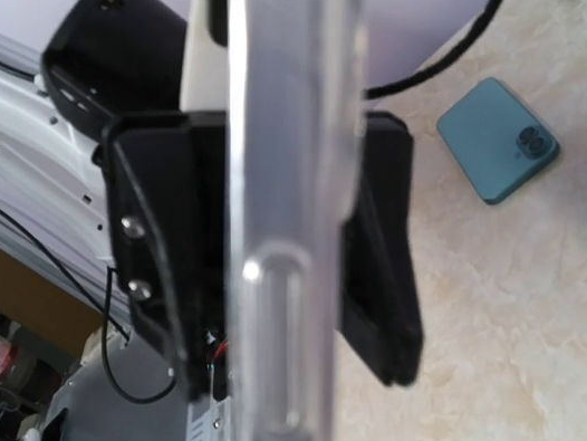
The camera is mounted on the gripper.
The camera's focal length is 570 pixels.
**Question:** Pick the farther one: point <546, 338> or point <184, 166>.
**Answer:** Point <546, 338>

**Question:** How far back from the lens is point <373, 136>? Measure in inches.
**Answer:** 6.6 inches

**Question:** Does point <530, 255> fall at a range of less than 30 inches from the camera?
**Answer:** Yes

**Question:** Tell me how far into the scene point <132, 152> sits, measured from the camera. Measure in inches.
**Answer:** 6.1 inches

